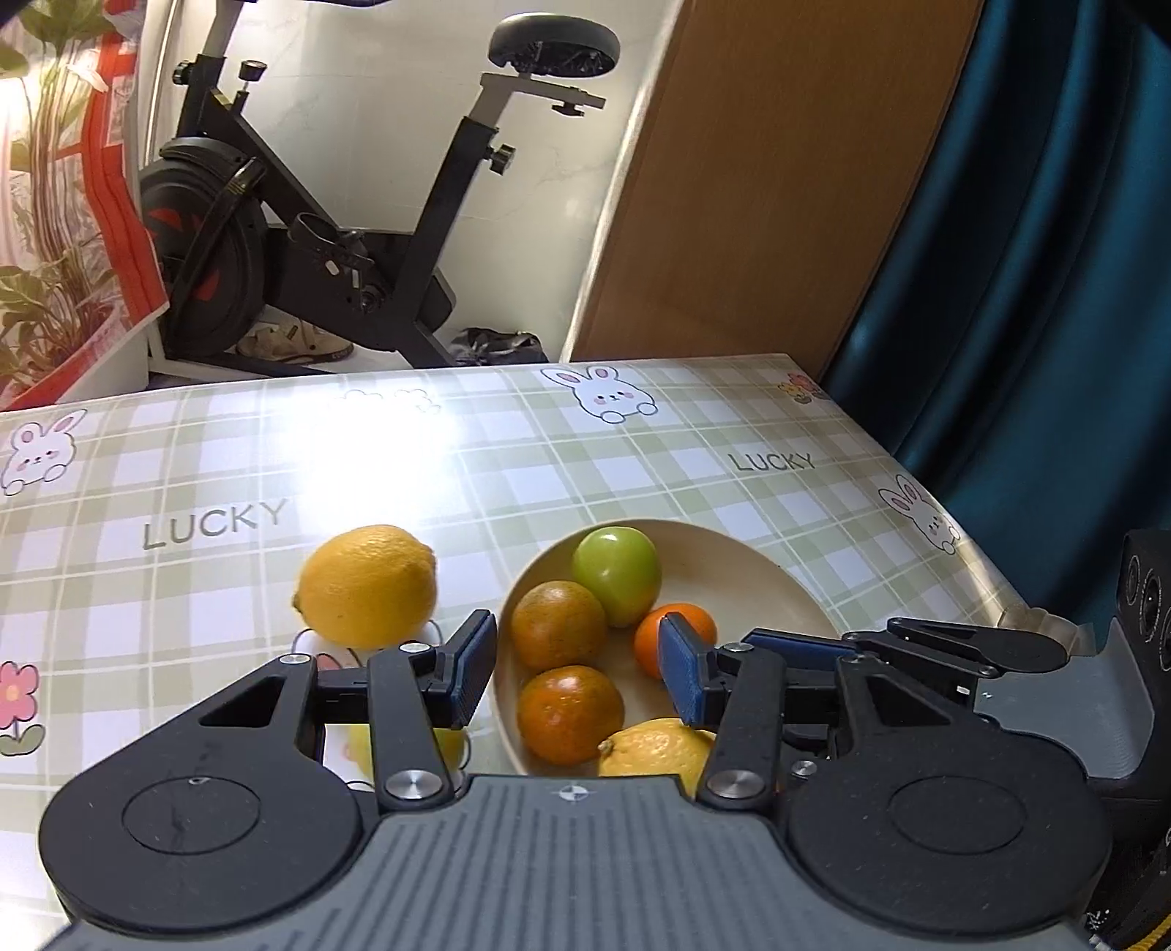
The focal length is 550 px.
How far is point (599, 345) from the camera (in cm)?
64.0
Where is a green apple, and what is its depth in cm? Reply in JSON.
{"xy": [617, 575], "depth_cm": 25.2}
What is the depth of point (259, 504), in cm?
27.5
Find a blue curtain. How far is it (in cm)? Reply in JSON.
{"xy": [1025, 293], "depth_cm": 39.0}
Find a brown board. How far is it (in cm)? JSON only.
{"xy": [769, 183], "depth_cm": 48.3}
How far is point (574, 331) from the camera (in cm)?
66.6
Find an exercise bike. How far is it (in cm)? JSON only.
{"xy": [330, 242], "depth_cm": 66.2}
